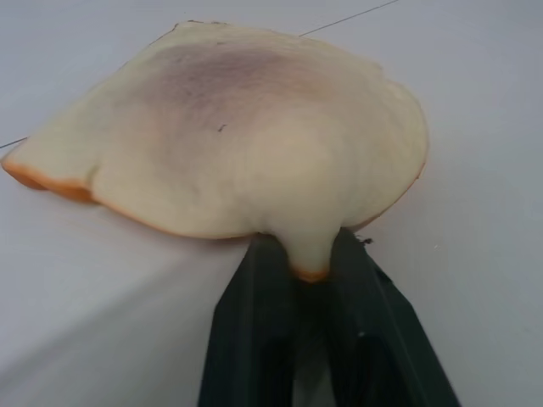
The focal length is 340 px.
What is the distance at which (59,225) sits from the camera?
0.101m

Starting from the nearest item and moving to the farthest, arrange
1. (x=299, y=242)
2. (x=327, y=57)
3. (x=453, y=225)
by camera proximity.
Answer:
(x=299, y=242) → (x=453, y=225) → (x=327, y=57)

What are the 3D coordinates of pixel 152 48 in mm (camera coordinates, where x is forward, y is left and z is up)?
(136, 48, 65)

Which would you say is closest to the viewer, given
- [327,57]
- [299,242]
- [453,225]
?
[299,242]

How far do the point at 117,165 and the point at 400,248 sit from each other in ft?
0.271

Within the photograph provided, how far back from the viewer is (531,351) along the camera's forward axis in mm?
80

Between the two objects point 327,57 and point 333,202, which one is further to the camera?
point 327,57

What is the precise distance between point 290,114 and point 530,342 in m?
0.083

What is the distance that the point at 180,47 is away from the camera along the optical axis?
12.9 centimetres

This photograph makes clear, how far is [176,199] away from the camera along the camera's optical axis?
0.088 m

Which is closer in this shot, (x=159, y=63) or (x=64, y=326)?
(x=64, y=326)

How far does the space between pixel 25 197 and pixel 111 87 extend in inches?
1.86

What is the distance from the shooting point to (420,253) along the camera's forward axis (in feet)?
0.297

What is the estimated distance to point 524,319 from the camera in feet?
0.276

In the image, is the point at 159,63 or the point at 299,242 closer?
the point at 299,242

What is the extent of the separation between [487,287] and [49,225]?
0.420ft

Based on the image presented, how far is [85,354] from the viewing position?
0.084 meters

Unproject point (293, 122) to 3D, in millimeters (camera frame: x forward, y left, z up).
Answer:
(86, -6, 22)

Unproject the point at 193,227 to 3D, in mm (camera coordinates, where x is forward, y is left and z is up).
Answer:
(84, 19, -5)

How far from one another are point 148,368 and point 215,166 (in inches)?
2.08

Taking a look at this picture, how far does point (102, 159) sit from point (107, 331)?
0.160 feet

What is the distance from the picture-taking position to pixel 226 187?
0.085 m

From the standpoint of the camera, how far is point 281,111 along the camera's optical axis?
0.298ft
